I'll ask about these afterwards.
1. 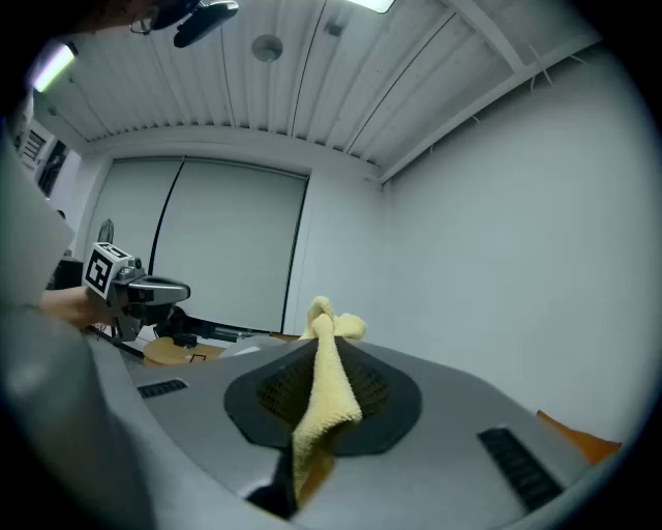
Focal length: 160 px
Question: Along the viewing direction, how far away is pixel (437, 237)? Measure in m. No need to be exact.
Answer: approx. 1.2 meters

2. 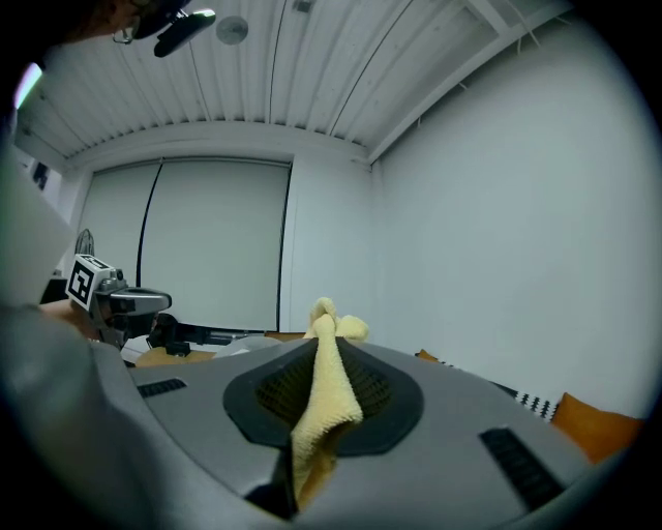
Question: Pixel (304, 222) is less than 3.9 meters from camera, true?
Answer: yes

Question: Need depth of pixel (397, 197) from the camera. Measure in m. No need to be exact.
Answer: approx. 1.5 meters

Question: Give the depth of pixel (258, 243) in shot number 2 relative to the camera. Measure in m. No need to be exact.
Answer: approx. 1.6 meters

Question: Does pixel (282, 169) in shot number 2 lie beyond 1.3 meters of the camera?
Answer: yes

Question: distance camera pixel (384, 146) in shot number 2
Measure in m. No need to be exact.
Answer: approx. 1.5 meters

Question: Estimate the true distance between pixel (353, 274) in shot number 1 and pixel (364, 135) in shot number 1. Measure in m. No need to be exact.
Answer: approx. 1.7 meters

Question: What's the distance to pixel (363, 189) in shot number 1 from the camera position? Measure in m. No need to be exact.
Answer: approx. 2.0 meters

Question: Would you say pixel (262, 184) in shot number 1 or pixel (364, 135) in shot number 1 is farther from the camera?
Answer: pixel (262, 184) in shot number 1

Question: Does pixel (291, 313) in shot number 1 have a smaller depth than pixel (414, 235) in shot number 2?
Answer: no

